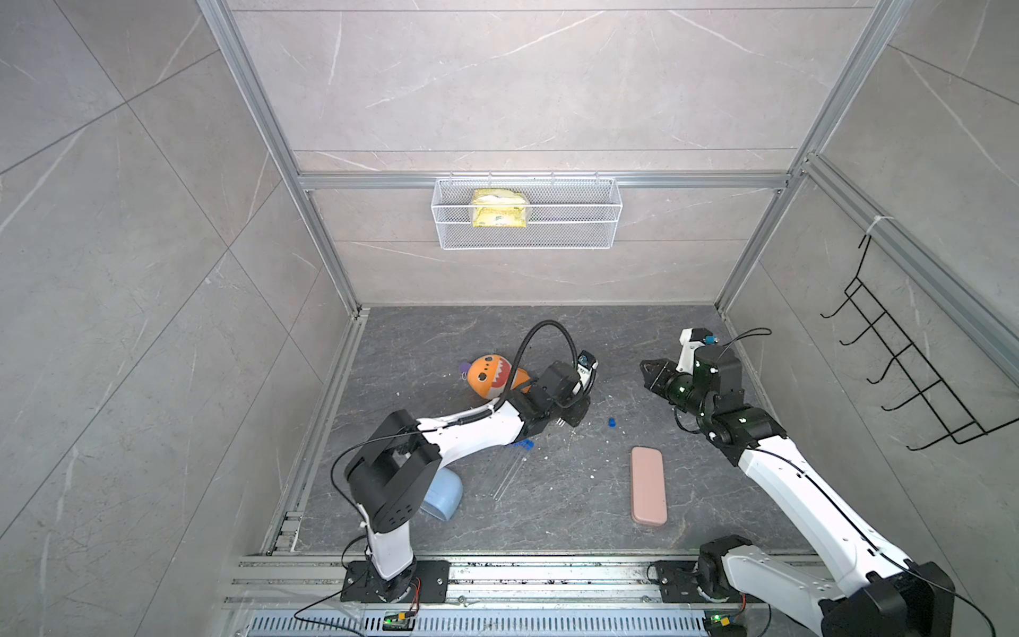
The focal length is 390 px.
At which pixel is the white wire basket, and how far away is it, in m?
(558, 220), 0.958 m
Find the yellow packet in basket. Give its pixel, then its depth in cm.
(506, 211), 88.2 cm
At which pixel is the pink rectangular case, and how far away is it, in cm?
(647, 508), 82.1 cm
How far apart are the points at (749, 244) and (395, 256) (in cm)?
100.8
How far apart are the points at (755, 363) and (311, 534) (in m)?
1.224
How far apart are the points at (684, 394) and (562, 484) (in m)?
0.372
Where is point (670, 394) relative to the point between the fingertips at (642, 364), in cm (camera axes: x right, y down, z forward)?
1.2, 4.5, -11.2
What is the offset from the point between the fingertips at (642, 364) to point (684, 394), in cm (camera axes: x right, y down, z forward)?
2.6, 4.1, -14.3
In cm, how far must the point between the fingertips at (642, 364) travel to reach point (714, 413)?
22.3
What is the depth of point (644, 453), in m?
0.904
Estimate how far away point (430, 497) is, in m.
0.763
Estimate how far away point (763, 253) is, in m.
1.085
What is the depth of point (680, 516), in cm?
83.5
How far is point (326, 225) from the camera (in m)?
1.050
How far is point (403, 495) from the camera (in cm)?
46.0
